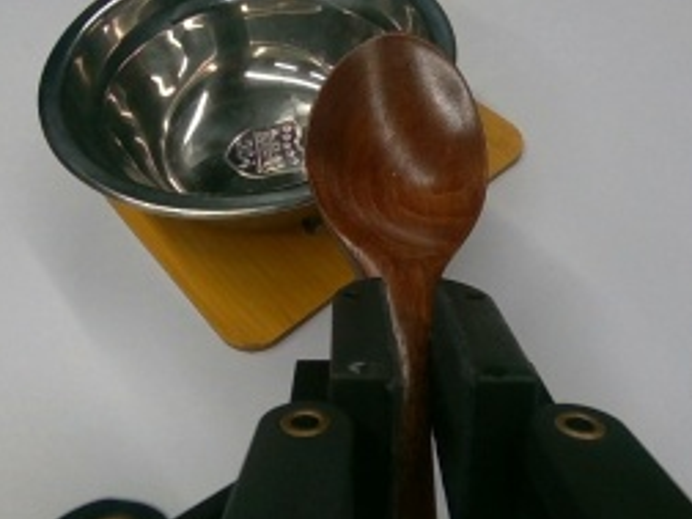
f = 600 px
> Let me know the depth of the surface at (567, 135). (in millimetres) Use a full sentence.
The range from the camera to the surface at (567, 135) is 242 millimetres.
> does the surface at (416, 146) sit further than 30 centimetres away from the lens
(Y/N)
N
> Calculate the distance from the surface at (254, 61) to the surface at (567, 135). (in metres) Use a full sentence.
From the surface at (254, 61) to the surface at (567, 135) it is 0.130 metres.
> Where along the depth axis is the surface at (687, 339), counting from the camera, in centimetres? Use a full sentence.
From where the picture was taken, the surface at (687, 339) is about 19.0 centimetres away.
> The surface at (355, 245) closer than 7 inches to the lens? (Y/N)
Y
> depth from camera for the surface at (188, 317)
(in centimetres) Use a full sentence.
The range from the camera to the surface at (188, 317) is 20.4 centimetres.
